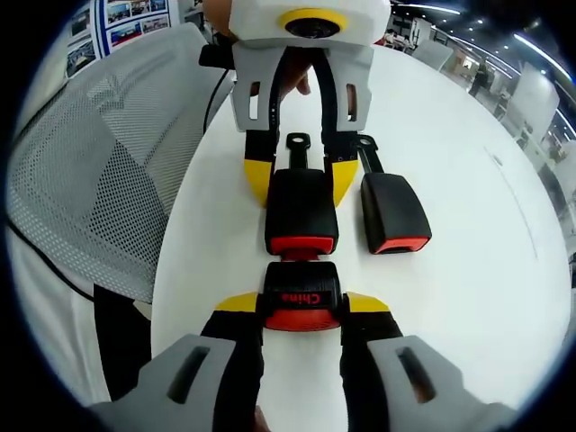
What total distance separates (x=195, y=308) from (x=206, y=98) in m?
0.329

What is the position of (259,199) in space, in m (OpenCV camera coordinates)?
(-0.028, -0.013, 0.158)

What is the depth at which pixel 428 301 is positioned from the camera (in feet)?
0.400

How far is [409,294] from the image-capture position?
127 millimetres

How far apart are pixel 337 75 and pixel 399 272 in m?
0.158

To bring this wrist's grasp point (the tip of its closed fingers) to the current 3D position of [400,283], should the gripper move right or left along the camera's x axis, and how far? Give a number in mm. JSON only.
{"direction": "right", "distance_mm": 85}

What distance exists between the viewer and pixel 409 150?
0.710 feet

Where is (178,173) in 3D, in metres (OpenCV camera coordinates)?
(-0.147, -0.054, 0.210)

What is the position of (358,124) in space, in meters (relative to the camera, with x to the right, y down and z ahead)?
(0.049, -0.066, 0.123)

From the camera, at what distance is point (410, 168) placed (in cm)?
20.0

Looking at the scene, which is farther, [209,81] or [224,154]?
[209,81]

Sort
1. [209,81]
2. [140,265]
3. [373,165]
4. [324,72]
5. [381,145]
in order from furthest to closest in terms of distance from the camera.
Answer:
[209,81] → [381,145] → [373,165] → [140,265] → [324,72]

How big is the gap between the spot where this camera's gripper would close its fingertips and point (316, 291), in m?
0.024

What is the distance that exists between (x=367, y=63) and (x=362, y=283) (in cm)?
16.1

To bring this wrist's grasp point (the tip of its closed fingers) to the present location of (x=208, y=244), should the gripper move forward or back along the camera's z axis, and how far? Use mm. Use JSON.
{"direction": "forward", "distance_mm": 24}

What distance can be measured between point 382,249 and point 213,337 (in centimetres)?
12.7

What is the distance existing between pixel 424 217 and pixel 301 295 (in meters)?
0.114

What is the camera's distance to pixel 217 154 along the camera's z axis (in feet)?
0.687

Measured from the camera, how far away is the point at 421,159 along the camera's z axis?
0.209 metres

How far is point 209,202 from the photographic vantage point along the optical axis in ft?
0.566

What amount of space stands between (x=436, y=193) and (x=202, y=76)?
0.418 m

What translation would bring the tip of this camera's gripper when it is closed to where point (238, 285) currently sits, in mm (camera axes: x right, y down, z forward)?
(-44, -9, 7)

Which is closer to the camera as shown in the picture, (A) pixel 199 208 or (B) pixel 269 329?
(B) pixel 269 329

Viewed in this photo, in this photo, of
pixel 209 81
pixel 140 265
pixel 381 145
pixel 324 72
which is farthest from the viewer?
pixel 209 81

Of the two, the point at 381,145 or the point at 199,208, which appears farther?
the point at 381,145

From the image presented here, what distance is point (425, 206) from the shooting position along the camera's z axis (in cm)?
17.3

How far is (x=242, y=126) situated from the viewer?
0.117m
